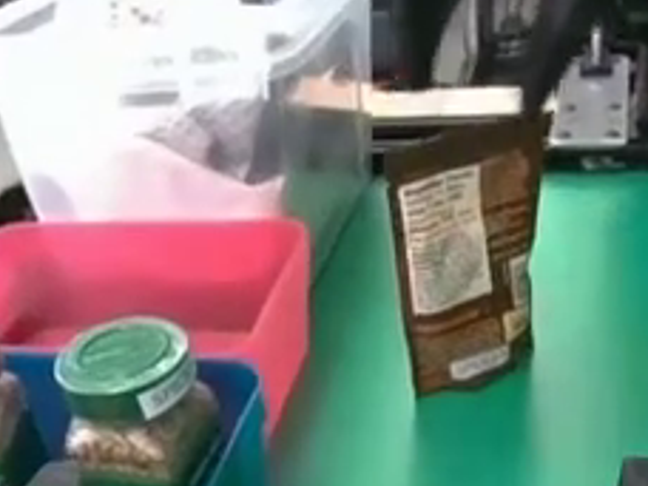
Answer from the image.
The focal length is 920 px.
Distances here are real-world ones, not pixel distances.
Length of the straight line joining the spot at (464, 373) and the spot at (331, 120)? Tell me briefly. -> Looks like 19.4 centimeters.
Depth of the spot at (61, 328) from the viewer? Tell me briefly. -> Estimated at 52.6 centimeters.
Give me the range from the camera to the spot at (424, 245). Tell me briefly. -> Estimated at 40.8 centimeters.
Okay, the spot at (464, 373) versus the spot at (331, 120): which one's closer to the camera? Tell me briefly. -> The spot at (464, 373) is closer to the camera.
